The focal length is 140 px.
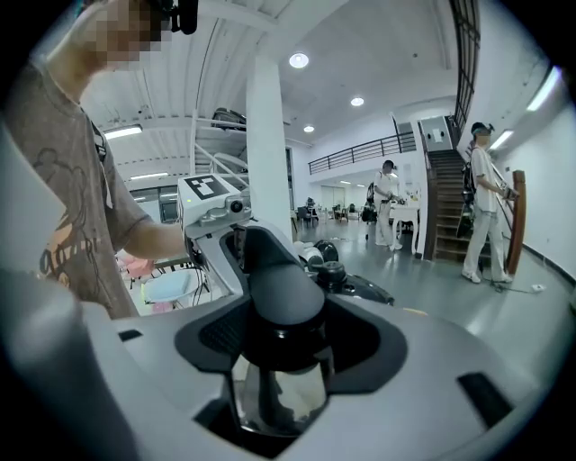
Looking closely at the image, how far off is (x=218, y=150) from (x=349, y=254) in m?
2.51

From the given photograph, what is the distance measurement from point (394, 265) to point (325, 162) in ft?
21.29

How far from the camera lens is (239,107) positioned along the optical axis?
150.2cm

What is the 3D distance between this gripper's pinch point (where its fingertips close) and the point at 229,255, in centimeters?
6.7

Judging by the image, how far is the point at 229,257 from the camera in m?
0.13

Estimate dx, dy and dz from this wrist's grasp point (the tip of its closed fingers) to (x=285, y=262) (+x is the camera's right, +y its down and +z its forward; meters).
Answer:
(0.004, -0.009, 0.058)

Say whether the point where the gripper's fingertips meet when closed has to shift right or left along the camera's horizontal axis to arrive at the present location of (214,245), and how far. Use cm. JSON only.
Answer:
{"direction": "left", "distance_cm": 7.6}

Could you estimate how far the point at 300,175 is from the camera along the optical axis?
22.711 ft

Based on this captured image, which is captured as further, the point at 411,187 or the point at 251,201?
the point at 411,187

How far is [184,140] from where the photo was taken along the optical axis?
2334 mm

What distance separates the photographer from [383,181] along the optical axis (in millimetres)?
2136

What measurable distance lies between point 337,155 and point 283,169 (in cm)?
658.4

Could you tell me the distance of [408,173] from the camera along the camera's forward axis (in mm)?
4089

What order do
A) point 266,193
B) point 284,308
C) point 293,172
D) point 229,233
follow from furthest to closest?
1. point 293,172
2. point 266,193
3. point 229,233
4. point 284,308

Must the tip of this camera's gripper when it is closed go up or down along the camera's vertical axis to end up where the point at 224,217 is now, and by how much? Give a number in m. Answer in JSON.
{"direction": "up", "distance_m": 0.066}

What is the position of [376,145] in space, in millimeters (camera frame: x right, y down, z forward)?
(3826, -3513, 4707)

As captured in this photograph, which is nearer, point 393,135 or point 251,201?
point 251,201

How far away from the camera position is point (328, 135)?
631.1 centimetres

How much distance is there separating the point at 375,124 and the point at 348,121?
1.31m

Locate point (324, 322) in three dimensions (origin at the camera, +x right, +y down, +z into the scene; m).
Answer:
(0.027, 0.070, 0.085)

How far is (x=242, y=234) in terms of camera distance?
0.599 ft

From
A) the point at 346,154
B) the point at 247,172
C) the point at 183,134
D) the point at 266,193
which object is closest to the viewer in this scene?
the point at 266,193

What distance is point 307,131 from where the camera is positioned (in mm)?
6063

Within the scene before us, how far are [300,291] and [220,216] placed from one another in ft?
0.45

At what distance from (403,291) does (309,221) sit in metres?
4.28

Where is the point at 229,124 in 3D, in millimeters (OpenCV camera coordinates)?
(-501, -886, 959)

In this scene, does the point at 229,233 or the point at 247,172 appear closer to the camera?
the point at 229,233
